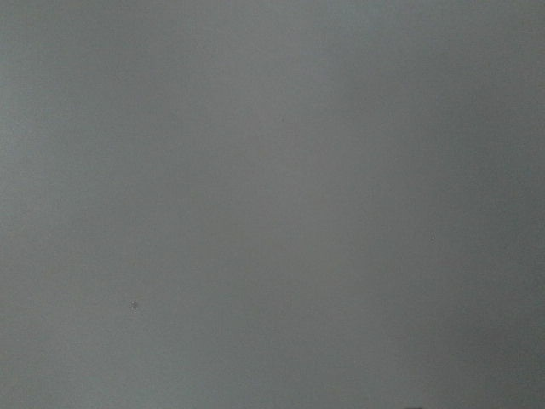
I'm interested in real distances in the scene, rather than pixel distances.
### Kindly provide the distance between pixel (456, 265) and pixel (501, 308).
approximately 52mm

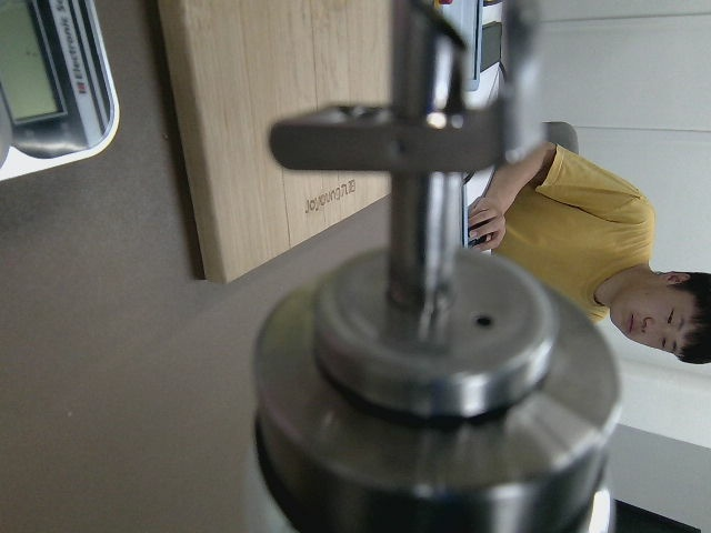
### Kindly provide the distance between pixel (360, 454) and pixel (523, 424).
approximately 34mm

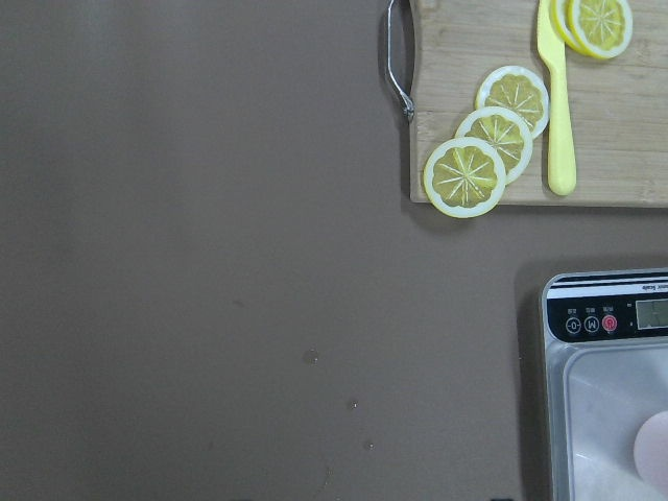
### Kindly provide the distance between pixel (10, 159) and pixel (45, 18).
approximately 101mm

